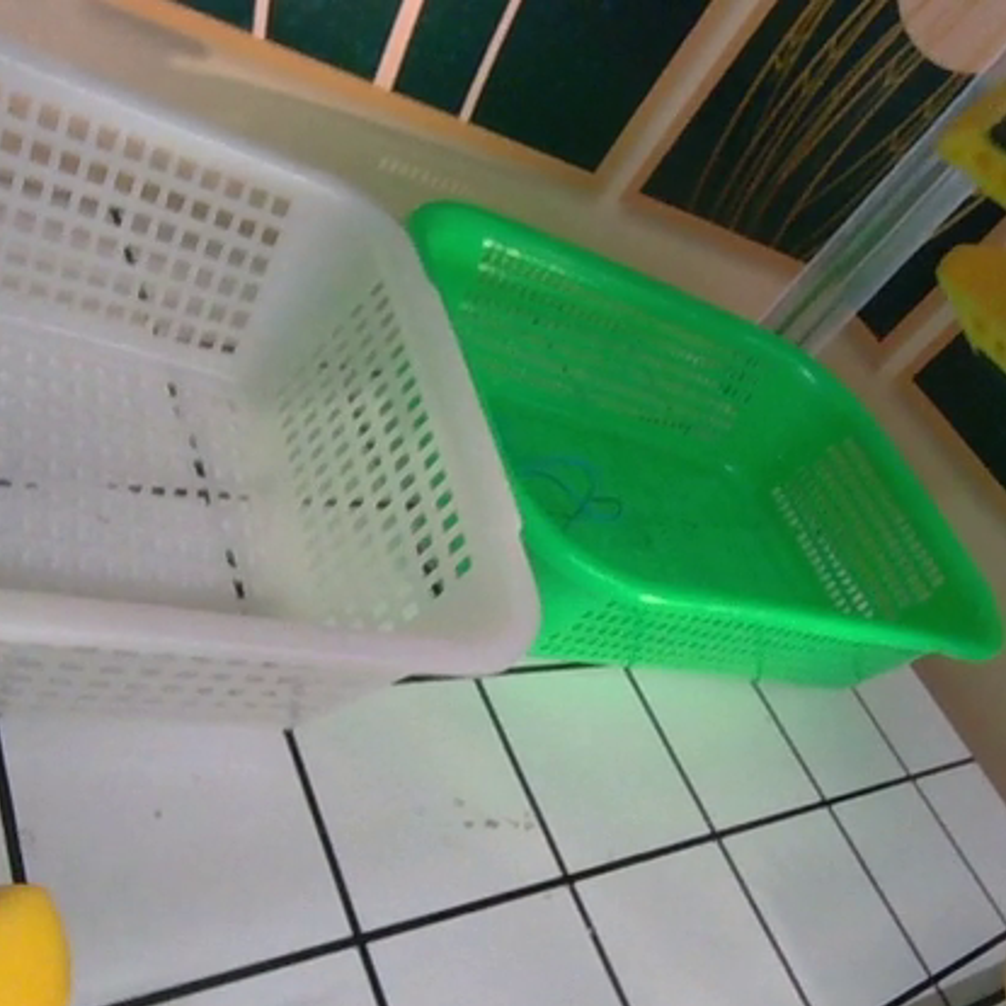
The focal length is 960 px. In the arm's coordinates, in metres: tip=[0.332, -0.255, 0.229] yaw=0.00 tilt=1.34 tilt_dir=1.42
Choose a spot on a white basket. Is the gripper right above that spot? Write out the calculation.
White basket: pixel (119, 430)
Where the gripper would land: below the picture
Gap right in the picture ≈ -0.071 m
Gap up in the picture ≈ 0.295 m
Picture right, in the arm's axes = (cos(yaw), sin(yaw)) = (cos(0.00), sin(0.00)) = (1.000, 0.000)
Picture up, in the arm's axes = (-sin(yaw), cos(yaw)) = (0.000, 1.000)
Move = gap right × picture right + gap up × picture up = -0.071 × (1.000, 0.000) + 0.295 × (0.000, 1.000) = (-0.071, 0.295) m
Goal = tip + move = (0.332, -0.255) + (-0.071, 0.295) = (0.261, 0.040) m
Length of the move = √((-0.071)² + 0.295²) = 0.303 m
Lined up (within 0.02 m)? 0.303 ≥ 0.02, so no
